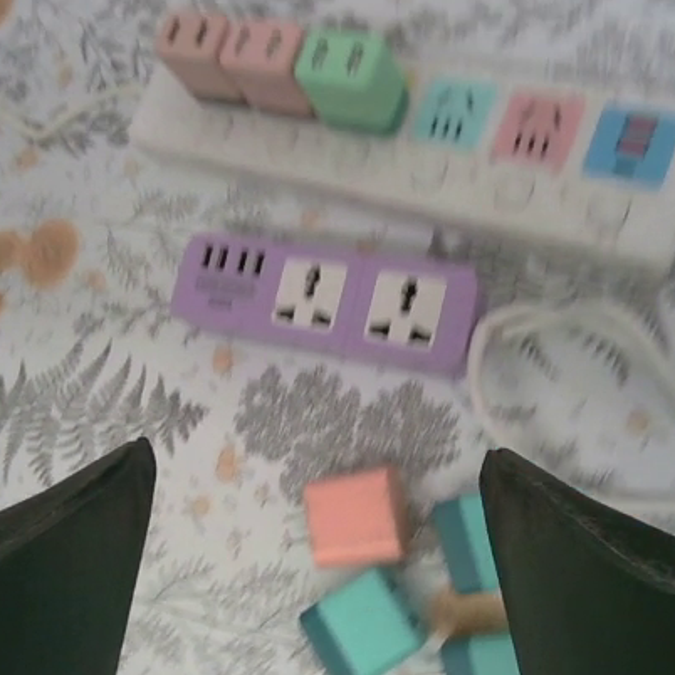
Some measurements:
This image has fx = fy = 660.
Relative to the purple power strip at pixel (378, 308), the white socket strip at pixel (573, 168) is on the right in the image.
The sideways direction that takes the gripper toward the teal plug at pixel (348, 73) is right.
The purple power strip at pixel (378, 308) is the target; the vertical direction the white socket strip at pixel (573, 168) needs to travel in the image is down.
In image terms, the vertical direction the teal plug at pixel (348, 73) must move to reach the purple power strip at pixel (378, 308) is down.
